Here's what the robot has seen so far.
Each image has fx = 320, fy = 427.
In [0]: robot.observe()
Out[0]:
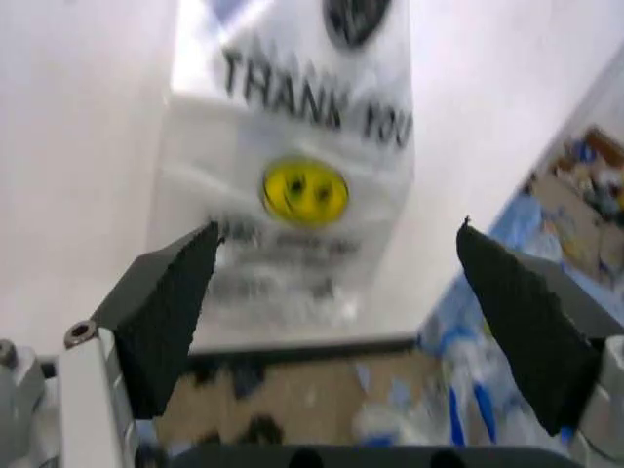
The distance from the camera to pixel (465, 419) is 79 cm.
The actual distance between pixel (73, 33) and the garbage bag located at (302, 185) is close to 24 cm.
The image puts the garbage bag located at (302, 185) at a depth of 37 cm.
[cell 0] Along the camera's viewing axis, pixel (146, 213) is 38 cm out.
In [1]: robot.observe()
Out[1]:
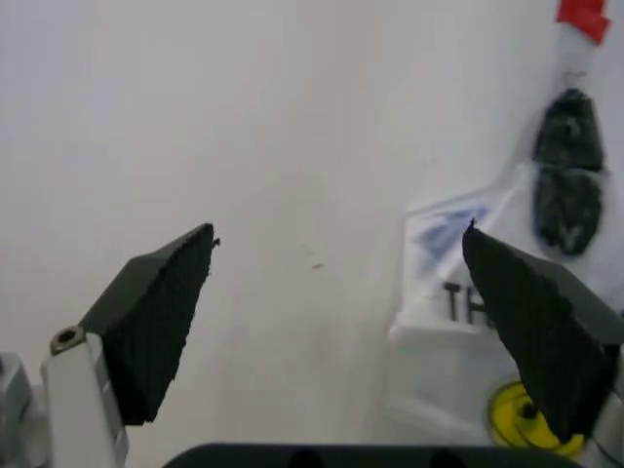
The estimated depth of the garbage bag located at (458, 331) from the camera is 31 cm.
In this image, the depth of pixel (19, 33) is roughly 29 cm.
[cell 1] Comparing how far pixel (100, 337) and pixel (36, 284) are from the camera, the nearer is pixel (100, 337).
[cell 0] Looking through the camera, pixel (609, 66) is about 54 cm away.
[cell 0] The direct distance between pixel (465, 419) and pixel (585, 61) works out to 63 cm.
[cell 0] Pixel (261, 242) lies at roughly 39 cm from the camera.
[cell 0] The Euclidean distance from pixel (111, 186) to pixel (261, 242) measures 17 cm.
